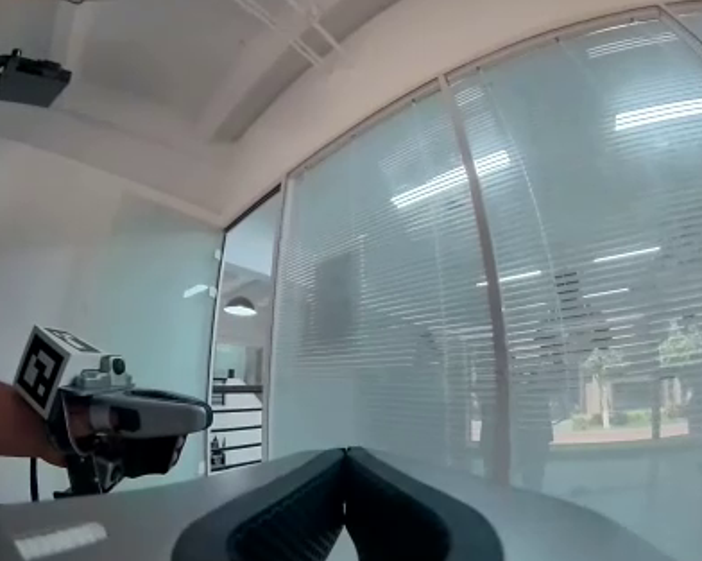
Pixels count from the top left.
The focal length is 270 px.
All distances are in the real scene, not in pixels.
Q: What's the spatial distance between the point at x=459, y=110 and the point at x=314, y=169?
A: Straight line: 81.9 centimeters.
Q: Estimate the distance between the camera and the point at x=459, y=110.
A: 96.8 centimeters, roughly.
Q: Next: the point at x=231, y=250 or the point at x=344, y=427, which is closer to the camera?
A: The point at x=344, y=427.
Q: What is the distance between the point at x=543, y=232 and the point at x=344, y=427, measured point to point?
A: They're about 90.7 centimeters apart.
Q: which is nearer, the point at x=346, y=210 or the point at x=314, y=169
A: The point at x=346, y=210.
